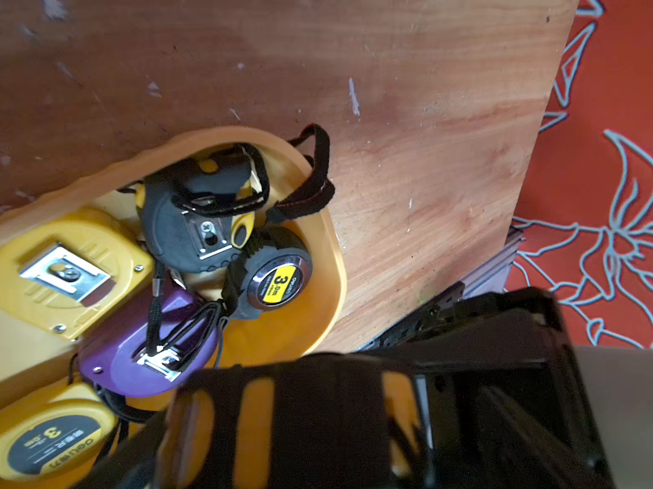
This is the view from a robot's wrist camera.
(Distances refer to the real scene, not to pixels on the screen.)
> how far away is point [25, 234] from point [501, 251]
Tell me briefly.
About 685 mm, straight-line.
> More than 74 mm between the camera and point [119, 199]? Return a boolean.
true
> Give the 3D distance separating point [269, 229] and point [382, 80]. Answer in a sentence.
I get 153 mm.
